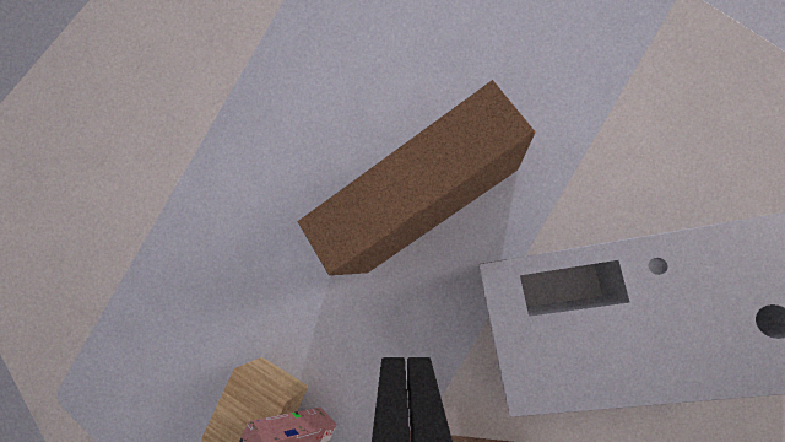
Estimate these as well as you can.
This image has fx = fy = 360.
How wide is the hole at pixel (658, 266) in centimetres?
1.1
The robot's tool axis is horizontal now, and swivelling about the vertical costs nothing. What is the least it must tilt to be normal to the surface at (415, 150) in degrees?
90
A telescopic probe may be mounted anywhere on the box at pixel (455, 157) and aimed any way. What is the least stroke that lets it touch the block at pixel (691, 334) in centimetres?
4.5
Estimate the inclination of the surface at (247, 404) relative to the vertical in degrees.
90
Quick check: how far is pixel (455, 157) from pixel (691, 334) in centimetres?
17.7
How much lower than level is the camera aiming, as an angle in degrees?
75
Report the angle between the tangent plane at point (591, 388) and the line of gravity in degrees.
90
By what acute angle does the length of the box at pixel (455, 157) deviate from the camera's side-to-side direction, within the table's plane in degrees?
33
